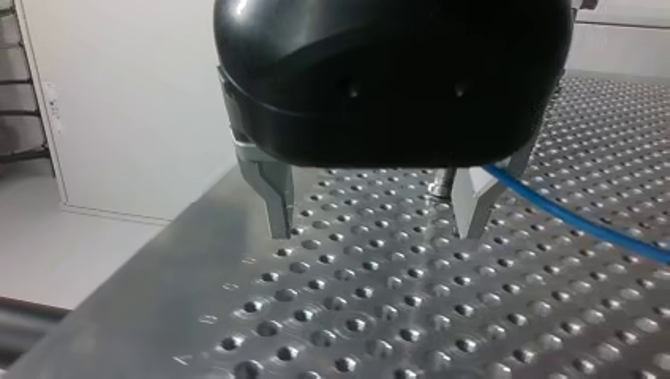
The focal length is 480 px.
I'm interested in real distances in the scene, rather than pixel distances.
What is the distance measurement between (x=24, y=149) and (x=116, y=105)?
632mm

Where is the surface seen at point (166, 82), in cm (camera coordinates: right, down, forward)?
(-47.0, -32.9, 130.2)

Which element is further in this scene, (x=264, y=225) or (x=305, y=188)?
(x=305, y=188)

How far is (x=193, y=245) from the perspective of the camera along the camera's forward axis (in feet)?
0.724

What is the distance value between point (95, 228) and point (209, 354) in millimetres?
1507

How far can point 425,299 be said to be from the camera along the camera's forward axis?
0.639 ft

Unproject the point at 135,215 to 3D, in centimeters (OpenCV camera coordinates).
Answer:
(-65.2, 3.5, 153.0)

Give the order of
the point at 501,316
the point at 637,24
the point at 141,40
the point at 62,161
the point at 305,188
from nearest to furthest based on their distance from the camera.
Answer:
the point at 501,316 < the point at 305,188 < the point at 637,24 < the point at 141,40 < the point at 62,161

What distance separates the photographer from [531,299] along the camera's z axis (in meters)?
0.200

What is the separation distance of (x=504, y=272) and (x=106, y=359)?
6.39 inches

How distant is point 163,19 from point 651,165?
1.191 meters

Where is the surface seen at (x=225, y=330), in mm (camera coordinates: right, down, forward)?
(-41, 45, 172)

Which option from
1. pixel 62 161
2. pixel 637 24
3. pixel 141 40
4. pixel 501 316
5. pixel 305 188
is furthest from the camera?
pixel 62 161

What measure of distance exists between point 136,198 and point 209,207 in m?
1.364

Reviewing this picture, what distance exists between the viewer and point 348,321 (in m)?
0.180

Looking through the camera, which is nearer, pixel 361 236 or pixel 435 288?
pixel 435 288

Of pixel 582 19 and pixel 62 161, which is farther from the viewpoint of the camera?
pixel 62 161

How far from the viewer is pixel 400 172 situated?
1.022 ft

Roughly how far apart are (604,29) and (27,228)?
1.647m

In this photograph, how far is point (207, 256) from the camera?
0.700ft

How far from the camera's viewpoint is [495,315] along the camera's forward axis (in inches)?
7.43

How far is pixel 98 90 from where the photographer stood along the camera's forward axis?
135.7 centimetres

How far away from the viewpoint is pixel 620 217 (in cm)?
27.2
